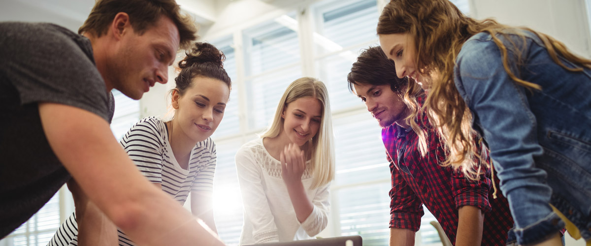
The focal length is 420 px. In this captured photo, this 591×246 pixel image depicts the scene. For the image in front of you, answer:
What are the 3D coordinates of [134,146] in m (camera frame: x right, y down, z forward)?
(-0.55, 0.08, 1.44)

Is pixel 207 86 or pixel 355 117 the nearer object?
pixel 207 86

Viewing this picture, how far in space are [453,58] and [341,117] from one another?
10.9ft

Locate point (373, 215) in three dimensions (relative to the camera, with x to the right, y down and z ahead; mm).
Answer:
(727, 865, 3932)

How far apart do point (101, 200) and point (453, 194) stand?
117 centimetres

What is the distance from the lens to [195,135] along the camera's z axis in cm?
171

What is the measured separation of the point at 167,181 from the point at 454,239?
1.09m

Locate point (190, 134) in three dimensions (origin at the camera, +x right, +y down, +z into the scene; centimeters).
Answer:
(-43, 5, 171)

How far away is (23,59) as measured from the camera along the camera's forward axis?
0.62 meters

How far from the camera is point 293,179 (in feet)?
6.04

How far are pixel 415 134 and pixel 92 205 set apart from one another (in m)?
1.13

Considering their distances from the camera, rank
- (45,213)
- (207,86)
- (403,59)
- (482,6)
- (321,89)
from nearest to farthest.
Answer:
(403,59), (207,86), (321,89), (482,6), (45,213)

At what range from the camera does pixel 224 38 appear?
212 inches

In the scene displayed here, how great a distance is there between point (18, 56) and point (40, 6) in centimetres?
486

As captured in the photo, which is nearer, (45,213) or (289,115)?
(289,115)

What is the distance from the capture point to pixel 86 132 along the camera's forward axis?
1.96 feet

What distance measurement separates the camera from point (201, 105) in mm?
1808

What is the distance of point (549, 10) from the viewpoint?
329 centimetres

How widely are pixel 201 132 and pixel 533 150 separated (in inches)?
49.8

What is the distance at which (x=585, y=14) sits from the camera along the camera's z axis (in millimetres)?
3117

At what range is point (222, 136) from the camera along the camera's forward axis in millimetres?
5105

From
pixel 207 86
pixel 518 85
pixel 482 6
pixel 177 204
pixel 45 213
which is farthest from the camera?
pixel 45 213

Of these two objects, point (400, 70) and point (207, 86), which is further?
point (207, 86)
